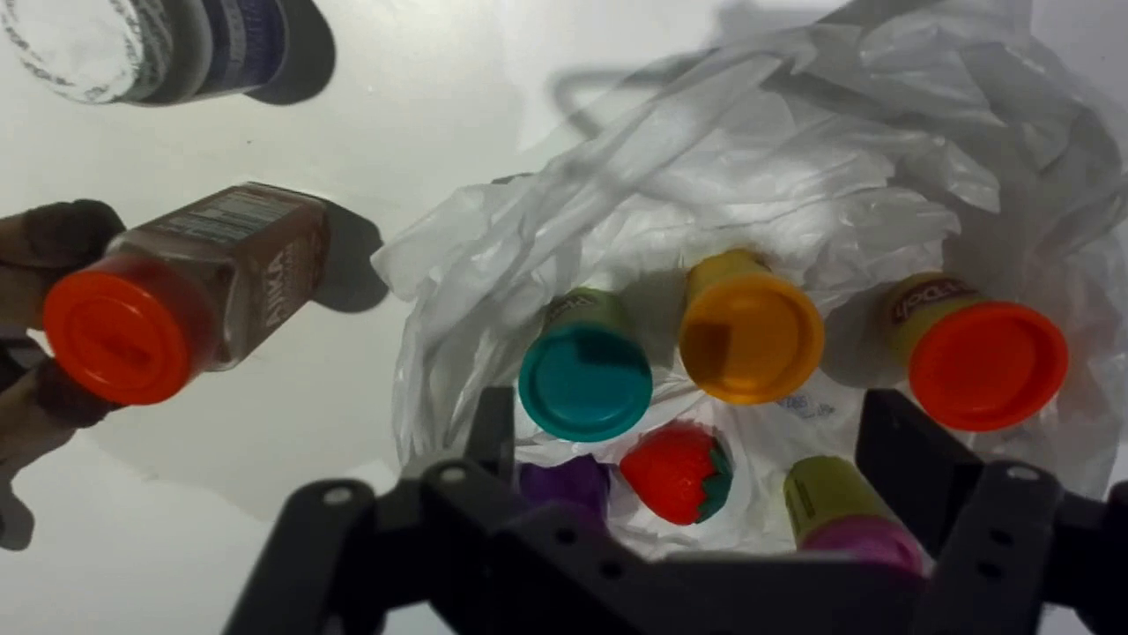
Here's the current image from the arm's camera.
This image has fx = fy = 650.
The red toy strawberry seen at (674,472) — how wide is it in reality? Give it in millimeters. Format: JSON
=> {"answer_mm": 44}
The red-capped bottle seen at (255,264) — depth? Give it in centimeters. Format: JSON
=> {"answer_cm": 21.9}
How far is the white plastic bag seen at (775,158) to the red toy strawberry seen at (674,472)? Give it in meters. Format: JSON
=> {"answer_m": 0.134}
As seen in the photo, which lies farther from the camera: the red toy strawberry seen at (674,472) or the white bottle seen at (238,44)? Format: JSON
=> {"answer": "red toy strawberry"}
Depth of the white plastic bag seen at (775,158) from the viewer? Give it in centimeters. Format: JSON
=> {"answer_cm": 24.3}
